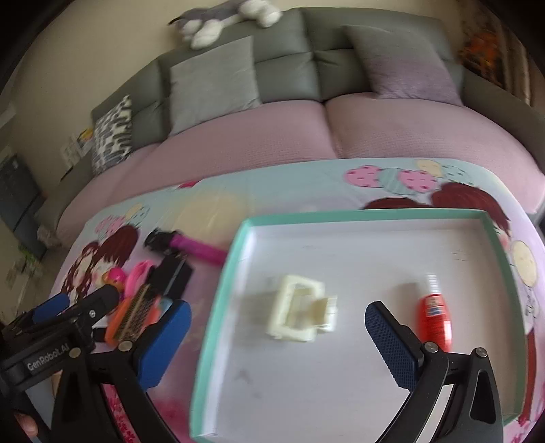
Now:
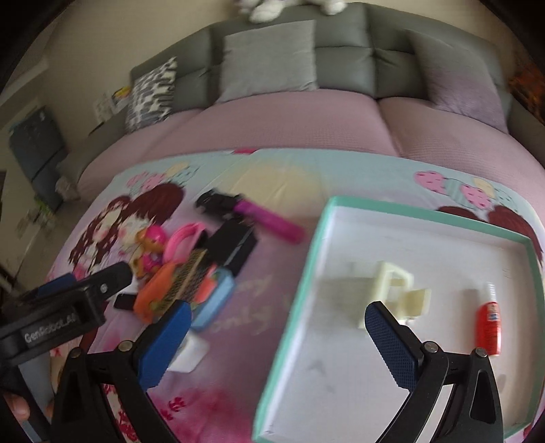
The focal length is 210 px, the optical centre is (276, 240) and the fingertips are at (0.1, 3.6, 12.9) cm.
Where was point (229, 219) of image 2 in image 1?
[169, 254]
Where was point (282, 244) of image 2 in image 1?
[213, 269]
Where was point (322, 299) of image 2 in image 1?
[242, 315]
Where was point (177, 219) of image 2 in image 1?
[134, 258]
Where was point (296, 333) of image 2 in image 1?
[222, 347]
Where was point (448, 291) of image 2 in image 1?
[378, 290]
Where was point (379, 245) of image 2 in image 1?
[298, 256]
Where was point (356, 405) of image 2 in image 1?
[282, 409]
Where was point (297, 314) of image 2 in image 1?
[215, 331]
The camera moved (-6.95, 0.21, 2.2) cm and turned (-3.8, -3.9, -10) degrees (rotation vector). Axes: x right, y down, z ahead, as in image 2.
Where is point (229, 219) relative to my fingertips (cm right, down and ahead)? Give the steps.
In image 1: (169, 254)
Lens distortion: too large to triangulate
Estimated depth: about 23.4 cm
Right of the camera = (x - centre x) * depth / focal length = (229 - 276) * 23.4 / 210 = -5.2 cm
Down from the camera = (y - centre y) * depth / focal length = (219 - 240) * 23.4 / 210 = -2.3 cm
From the fingertips = (right, down, depth) - fingertips = (-5.2, -2.3, 23.4) - (0.1, 3.6, 12.9) = (-5.3, -5.9, 10.5) cm
If I closed now, would that point be between the fingertips? no
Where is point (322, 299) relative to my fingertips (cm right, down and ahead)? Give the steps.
In image 1: (242, 315)
Lens distortion: small
With the camera's turn undone = (242, 315) rotated by (3.8, 3.9, 10) degrees = (246, 293)
Disparity in x = 246 - 322 = -76 px
Pixels from centre = 246 - 276 = -30 px
Depth = (focal length * move right - pixels from centre * move ahead) / disparity = (210 * (-6.95) - (-30) * 2.2) / (-76) = (-1459.5 - (-66)) / (-76) = -1393.5 / (-76) = 18.3 cm
Right of the camera: about 4.2 cm
Down from the camera: about 5.3 cm
From the fingertips = (right, down, depth) - fingertips = (4.2, 5.3, 18.3) - (0.1, 3.6, 12.9) = (4.1, 1.7, 5.4) cm
If I closed now, would that point be between the fingertips? no
